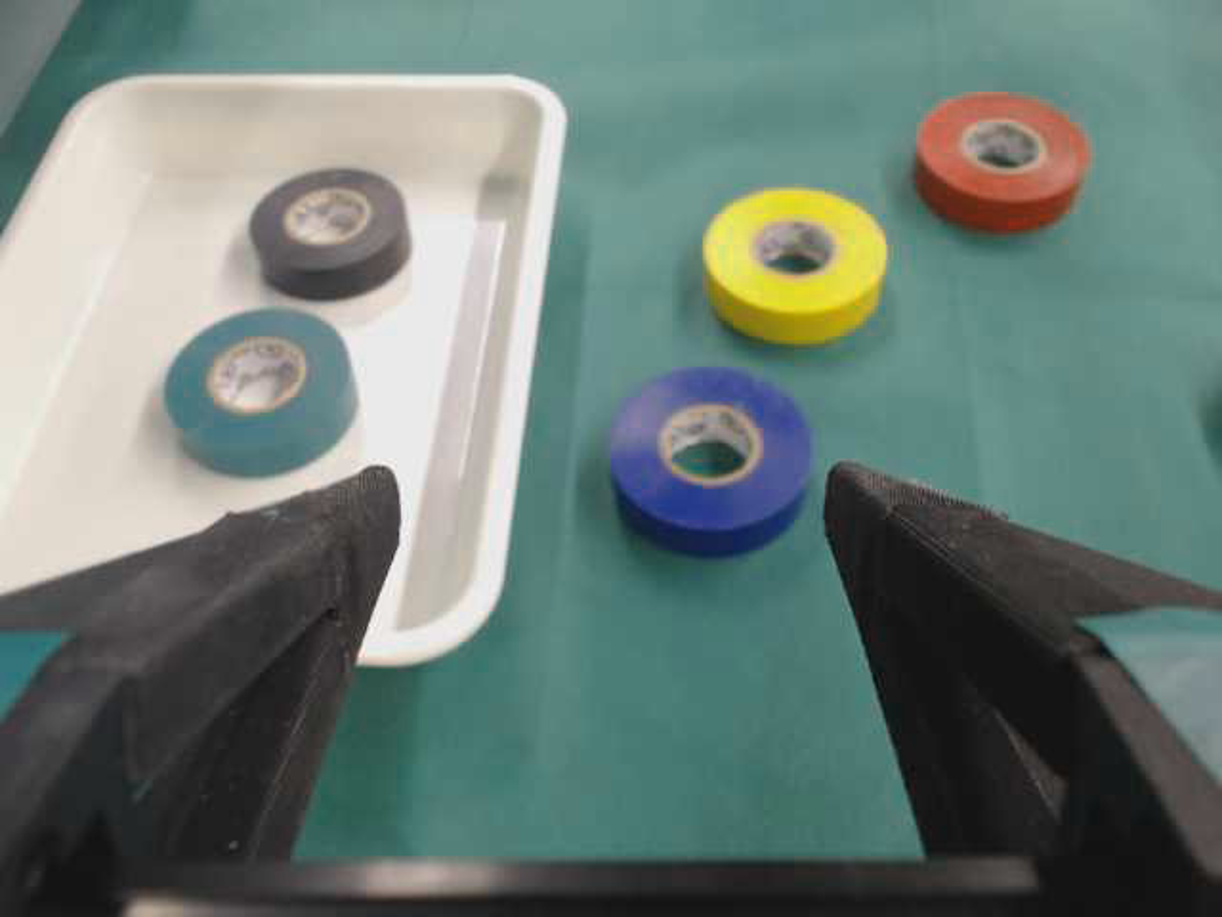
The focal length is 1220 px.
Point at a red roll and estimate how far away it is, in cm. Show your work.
Position in the image: (1003, 161)
Edge pixels: (916, 149), (1086, 177)
Size in pixels = sqrt((1086 - 916)^2 + (177 - 149)^2) = 172 px
True size ≈ 7.3 cm
Distance = focal length * true size / size in pixels = 1220 * 7.3 / 172 = 51.8 cm
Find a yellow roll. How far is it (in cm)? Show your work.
Position in the image: (795, 256)
Edge pixels: (705, 265), (884, 265)
Size in pixels = 884 - 705 = 179 px
True size ≈ 7.3 cm
Distance = focal length * true size / size in pixels = 1220 * 7.3 / 179 = 49.8 cm
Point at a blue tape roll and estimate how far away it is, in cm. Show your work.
Position in the image: (694, 514)
Edge pixels: (611, 461), (812, 461)
Size in pixels = 812 - 611 = 201 px
True size ≈ 7.2 cm
Distance = focal length * true size / size in pixels = 1220 * 7.2 / 201 = 43.7 cm
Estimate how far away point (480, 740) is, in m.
0.395
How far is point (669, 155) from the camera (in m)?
0.571
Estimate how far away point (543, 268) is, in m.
0.475
